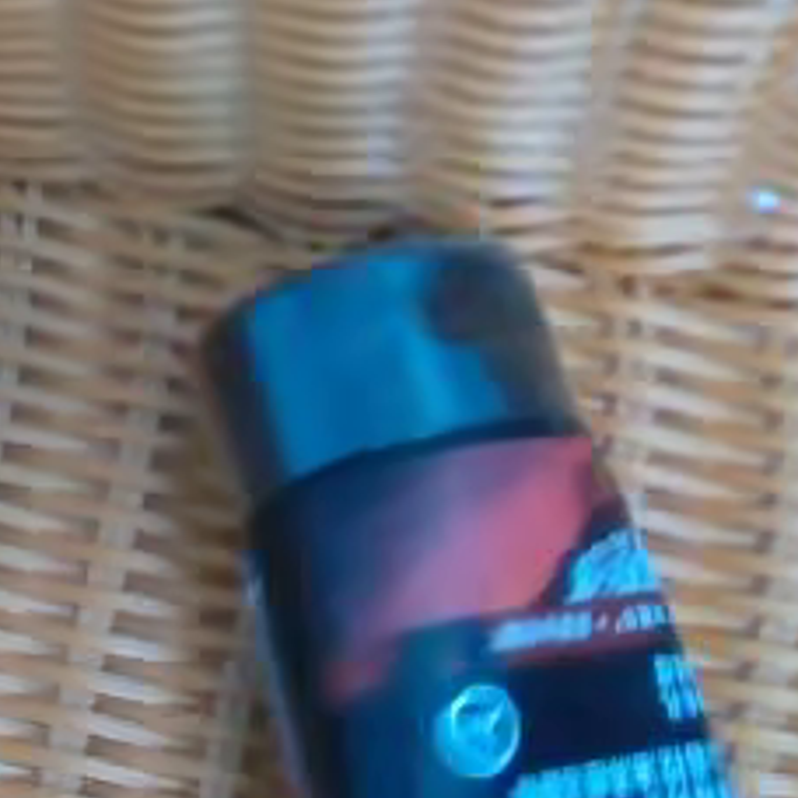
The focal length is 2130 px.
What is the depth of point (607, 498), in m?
0.26
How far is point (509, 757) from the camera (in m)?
0.24
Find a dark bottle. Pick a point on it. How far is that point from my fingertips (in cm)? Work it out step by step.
Where the fingertips would meet: at (199, 634), depth ≈ 12.0 cm
Dark bottle: at (505, 750), depth ≈ 24.1 cm
Ahead = object depth − fingertip depth = 24.1 − 12.0 = 12.1 cm
Right of the fingertips ≈ 3.7 cm
Down from the fingertips ≈ 4.3 cm
Distance = √(ahead² + right² + down²) = √(12.1² + 3.7² + 4.3²) = 13.4 cm
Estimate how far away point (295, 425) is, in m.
0.26
